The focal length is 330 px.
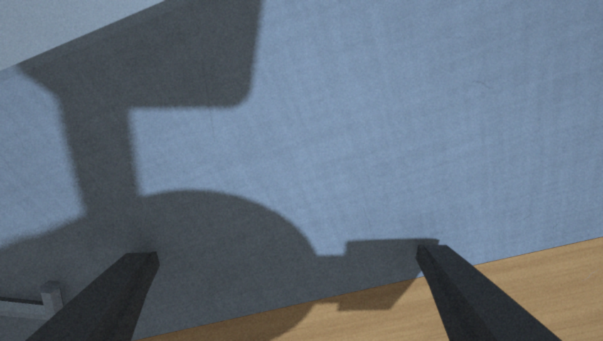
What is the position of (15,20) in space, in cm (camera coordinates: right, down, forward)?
(-69.3, -36.3, 80.2)

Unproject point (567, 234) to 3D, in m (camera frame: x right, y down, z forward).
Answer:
(0.082, 0.020, 0.102)

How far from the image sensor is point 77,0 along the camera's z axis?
78.4cm

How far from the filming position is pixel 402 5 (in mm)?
66

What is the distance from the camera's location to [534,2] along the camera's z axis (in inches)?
2.61

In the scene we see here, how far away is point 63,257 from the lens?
98 mm

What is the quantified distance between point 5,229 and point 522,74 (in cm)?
13.8

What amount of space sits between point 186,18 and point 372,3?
37mm

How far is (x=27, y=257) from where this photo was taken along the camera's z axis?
9.7 cm

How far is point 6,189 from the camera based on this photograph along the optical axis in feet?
0.277

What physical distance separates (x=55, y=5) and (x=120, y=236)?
969 millimetres

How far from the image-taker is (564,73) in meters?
0.074

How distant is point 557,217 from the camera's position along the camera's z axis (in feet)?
0.321
